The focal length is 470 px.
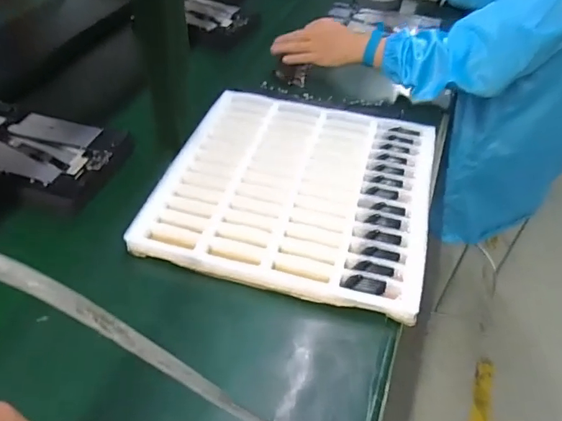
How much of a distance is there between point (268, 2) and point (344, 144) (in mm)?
585

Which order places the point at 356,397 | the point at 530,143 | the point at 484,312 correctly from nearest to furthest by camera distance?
the point at 356,397 → the point at 530,143 → the point at 484,312

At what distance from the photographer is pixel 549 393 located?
1.299 m

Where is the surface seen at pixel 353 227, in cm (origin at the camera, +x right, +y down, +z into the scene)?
(8.7, 2.0, 56.5)

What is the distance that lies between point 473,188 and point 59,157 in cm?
80.7

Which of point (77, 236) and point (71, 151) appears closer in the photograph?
point (77, 236)

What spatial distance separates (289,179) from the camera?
639 millimetres

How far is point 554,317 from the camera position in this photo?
132.3 centimetres

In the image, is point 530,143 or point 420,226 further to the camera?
point 530,143

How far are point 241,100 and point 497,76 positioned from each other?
0.412m

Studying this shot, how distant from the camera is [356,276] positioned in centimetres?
51.3

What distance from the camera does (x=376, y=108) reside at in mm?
783

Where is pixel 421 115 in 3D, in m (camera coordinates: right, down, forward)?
(0.236, -0.161, 0.789)

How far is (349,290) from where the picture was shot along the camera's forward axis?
50.5cm

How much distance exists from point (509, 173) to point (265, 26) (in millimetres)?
610

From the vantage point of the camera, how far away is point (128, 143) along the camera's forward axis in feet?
2.271

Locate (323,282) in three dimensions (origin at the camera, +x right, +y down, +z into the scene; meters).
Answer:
(0.046, 0.079, 0.511)

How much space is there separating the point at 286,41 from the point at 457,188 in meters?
0.484

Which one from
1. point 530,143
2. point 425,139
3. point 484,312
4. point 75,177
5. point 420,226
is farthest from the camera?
point 484,312

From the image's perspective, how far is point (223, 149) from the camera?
26.63 inches

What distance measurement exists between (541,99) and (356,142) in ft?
1.417

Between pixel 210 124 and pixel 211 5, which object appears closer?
pixel 210 124

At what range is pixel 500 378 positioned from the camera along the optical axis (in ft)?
4.414
